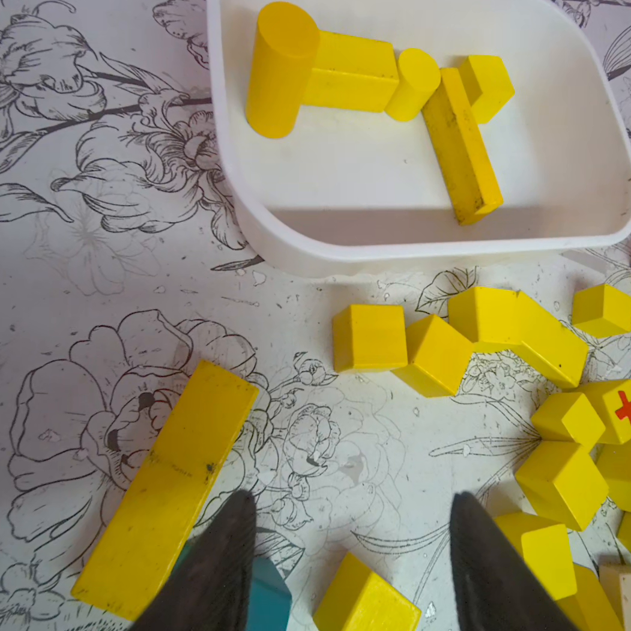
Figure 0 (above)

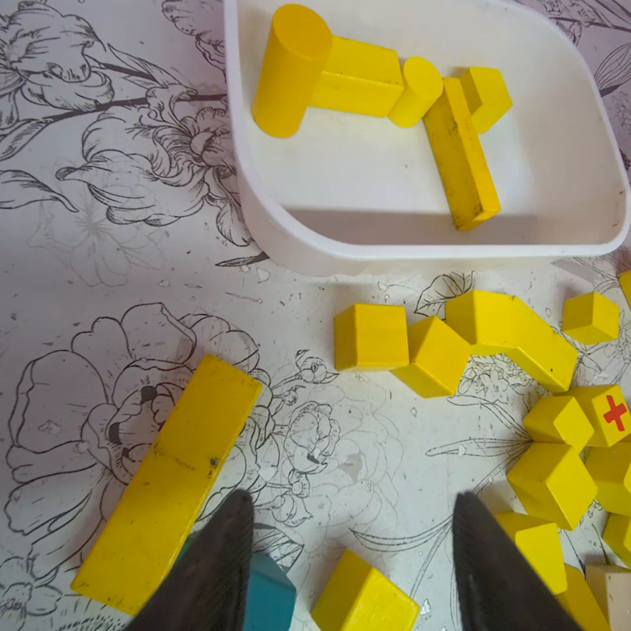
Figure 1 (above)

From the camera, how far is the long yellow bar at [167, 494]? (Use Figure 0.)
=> 16.4 cm
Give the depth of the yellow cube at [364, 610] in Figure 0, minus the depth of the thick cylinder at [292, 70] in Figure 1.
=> -3.1 cm
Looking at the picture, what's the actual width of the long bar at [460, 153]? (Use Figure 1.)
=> 3.1 cm
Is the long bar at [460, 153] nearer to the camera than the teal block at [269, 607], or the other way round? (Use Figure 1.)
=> the teal block
